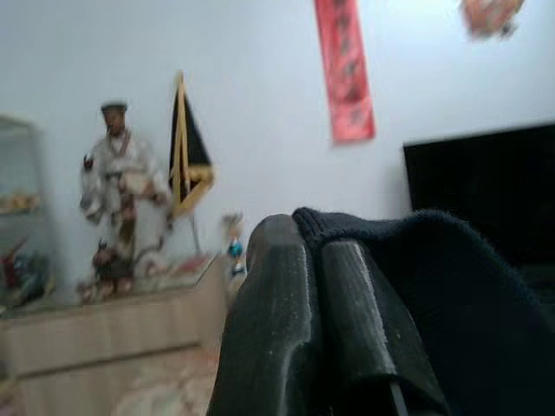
Between the point at [500, 290] and the point at [118, 328], what's closest to the camera?
Options: the point at [118, 328] | the point at [500, 290]
the point at [500, 290]
Measure the straight-line distance from the point at [305, 236] to the point at [493, 263]. I need it in inches.
2 inches
does the point at [471, 274] sit further than 6 inches away from the lens
Options: Yes | No
No
Estimate the camera's range to the point at [440, 282].
Options: 3 inches | 7 inches
3 inches
What's the depth of the point at [493, 263] in this frame (inches)?
3 inches
For this image, determine the depth of the point at [305, 236].
Options: 3 inches | 6 inches
3 inches
distance camera the point at [337, 248]
Options: 4 inches | 3 inches
3 inches
Please give distance of the point at [471, 274] from the point at [118, 328].
Options: 66 inches | 41 inches
41 inches
